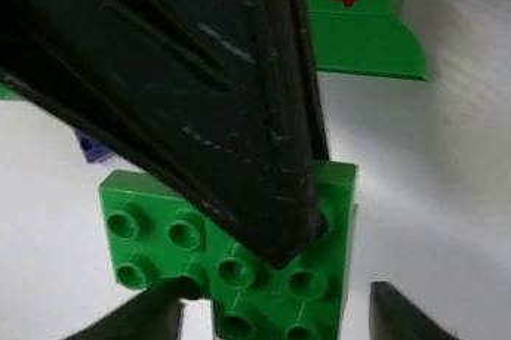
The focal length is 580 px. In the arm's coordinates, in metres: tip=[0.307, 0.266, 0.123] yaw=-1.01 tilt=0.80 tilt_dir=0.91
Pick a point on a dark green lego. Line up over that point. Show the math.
Dark green lego: pixel (277, 318)
Going straight down, the gripper lands at: (273, 293)
Offset right in the picture ≈ 0.006 m
Offset up in the picture ≈ -0.002 m
Picture right, in the arm's axes = (cos(yaw), sin(yaw)) = (cos(-1.01), sin(-1.01)) = (0.532, -0.847)
Picture up, in the arm's axes = (-sin(yaw), cos(yaw)) = (0.847, 0.532)
Move = offset right * picture right + offset up * picture up = 0.006 * (0.532, -0.847) + (-0.002) * (0.847, 0.532) = (0.001, -0.006) m
Goal = tip + move = (0.307, 0.266) + (0.001, -0.006) = (0.308, 0.260) m
Length of the move = sqrt(0.001^2 + (-0.006)^2) = 0.006 m
Lined up before moving (within 0.02 m)? 0.006 < 0.02, so yes
